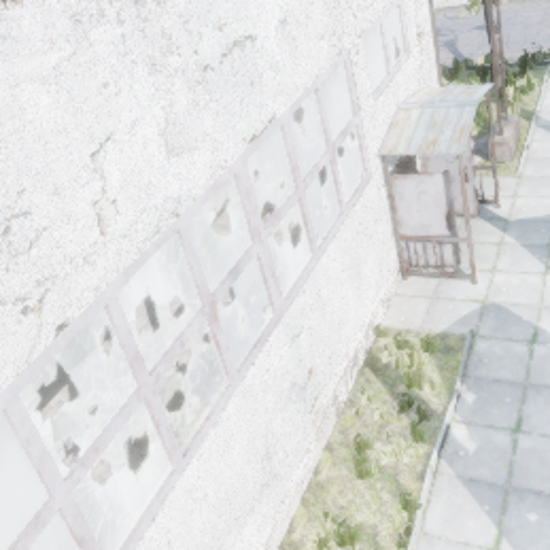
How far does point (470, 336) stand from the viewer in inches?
478

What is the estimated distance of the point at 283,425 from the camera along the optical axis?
385 inches

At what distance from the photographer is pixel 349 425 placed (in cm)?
1136

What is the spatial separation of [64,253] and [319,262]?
5274mm

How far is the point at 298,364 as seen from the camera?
1008cm

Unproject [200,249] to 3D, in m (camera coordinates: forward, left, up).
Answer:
(16.98, 1.83, 0.73)

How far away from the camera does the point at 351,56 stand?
36.5ft

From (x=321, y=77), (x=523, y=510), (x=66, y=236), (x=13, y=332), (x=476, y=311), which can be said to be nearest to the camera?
(x=13, y=332)

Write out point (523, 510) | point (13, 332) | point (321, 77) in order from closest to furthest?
point (13, 332) < point (523, 510) < point (321, 77)

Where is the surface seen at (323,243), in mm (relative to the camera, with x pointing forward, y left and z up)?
(10700, -776, 561)

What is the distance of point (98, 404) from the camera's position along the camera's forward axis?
13113 mm

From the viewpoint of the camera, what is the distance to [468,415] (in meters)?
10.9

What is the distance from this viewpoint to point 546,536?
908 cm

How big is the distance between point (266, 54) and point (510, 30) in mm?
20916

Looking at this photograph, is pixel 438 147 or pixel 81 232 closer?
pixel 81 232

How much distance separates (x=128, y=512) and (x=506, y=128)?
42.6 feet

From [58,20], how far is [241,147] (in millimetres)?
3096

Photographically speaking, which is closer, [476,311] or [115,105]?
[115,105]

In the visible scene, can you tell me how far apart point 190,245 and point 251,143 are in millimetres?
1735

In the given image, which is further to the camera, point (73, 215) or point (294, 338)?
point (294, 338)

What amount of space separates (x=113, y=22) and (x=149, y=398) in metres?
3.71

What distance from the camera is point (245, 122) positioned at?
8267mm

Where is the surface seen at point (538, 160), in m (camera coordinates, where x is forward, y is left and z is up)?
(16.95, -6.75, 3.00)
